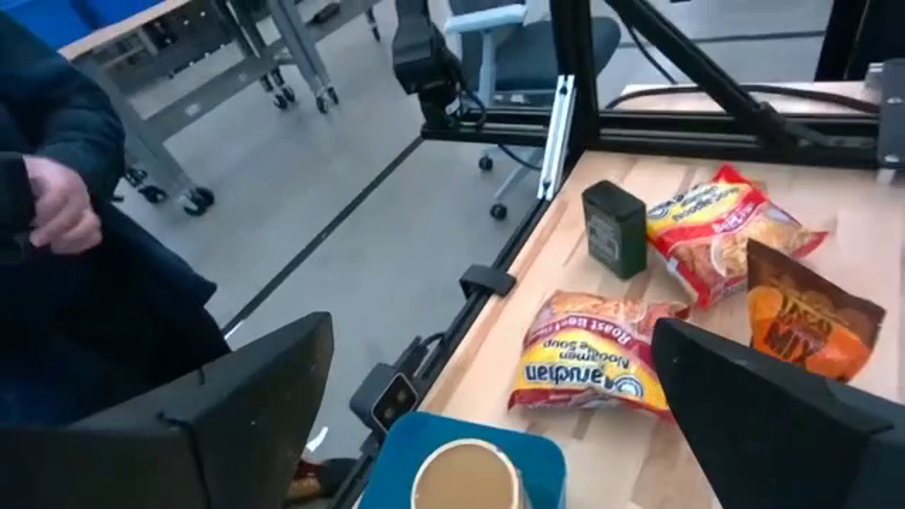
From the wrist camera's view, on which side of the gripper, left or right, could another object sit while sharing the ramen pack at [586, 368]'s side?
1) left 2) right
-> 2
After mirroring the image left-to-right, which would appear higher, the ramen pack or the round tan-topped cup?
1) the round tan-topped cup 2) the ramen pack
-> 2
In a y-up frame laid over the photo, is the y component of the offset vector from the ramen pack toward the round tan-topped cup positive or negative?
1) negative 2) positive
-> 1
